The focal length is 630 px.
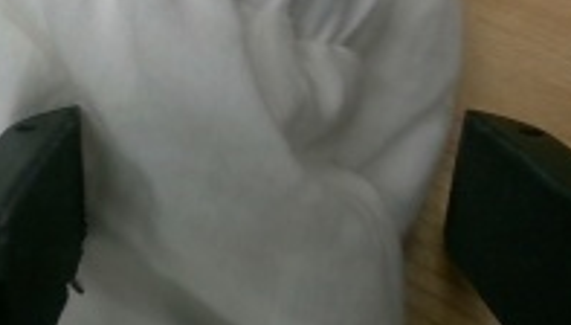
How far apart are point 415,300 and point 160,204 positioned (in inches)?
2.06

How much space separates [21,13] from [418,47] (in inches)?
2.75

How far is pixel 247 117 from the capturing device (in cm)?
9.2

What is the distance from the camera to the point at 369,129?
108 millimetres

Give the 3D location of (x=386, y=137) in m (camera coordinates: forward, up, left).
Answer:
(0.108, 0.004, -0.017)

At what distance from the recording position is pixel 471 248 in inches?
3.82

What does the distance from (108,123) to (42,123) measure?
0.038ft

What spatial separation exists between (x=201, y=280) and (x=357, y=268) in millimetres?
23

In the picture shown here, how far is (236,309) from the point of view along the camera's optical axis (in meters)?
0.091

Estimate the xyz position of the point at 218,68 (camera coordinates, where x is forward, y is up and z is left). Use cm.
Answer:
(9.2, 1.4, 1.0)

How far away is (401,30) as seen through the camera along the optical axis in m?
0.110

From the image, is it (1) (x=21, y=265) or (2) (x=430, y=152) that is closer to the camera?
(1) (x=21, y=265)

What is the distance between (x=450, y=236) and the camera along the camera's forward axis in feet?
0.337

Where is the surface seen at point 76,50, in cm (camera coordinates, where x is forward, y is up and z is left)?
(9.9, 1.8, 3.4)

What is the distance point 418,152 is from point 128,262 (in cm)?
5.1

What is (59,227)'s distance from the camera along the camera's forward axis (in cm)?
8.4

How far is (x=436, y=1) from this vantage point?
0.111 meters

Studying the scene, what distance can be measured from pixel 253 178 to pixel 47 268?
3.1 cm

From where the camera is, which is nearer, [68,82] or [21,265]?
[21,265]

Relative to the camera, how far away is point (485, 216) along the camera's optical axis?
94 millimetres
